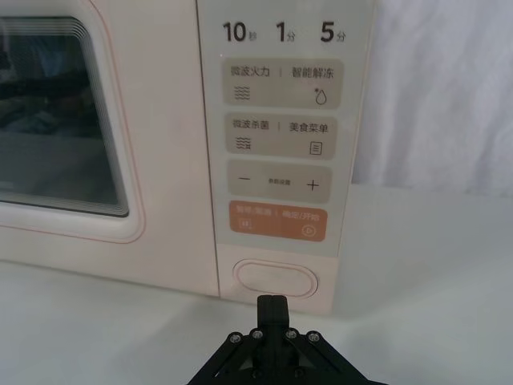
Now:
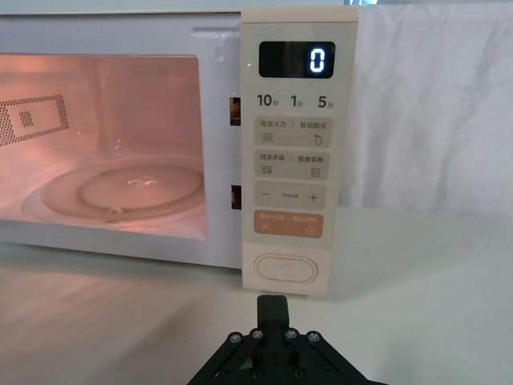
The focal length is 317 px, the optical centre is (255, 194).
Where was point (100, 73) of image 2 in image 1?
hidden
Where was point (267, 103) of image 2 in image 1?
[239, 36]
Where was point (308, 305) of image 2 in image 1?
[306, 324]
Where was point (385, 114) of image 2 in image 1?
[417, 69]
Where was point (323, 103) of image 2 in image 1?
[329, 35]
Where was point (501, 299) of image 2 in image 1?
out of view
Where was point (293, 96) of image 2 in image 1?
[280, 24]
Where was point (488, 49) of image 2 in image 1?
out of view
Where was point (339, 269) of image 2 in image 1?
[350, 271]
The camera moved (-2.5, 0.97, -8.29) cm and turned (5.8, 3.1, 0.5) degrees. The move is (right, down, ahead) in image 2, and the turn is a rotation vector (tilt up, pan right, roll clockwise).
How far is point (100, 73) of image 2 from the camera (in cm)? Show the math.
Match in image 1: hidden, so can't triangulate
Estimated depth ≈ 53.2 cm
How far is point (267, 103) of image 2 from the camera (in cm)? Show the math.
Match in image 1: (239, 36)
Lens distortion: small
Corrected for the turn = (239, 36) rotated by (-5.8, -3.1, -0.5) degrees = (222, 74)
Parallax in x = 222 − 267 = -45 px
Pixels from centre = 222 − 255 = -33 px
Depth = (focal length × move right − pixels from centre × move ahead) ÷ parallax = (317 × (-2.5) − (-33) × (-8.29)) ÷ (-45) = (-792.5 − 273.57) ÷ (-45) = -1066.07 ÷ (-45) = 23.7 cm
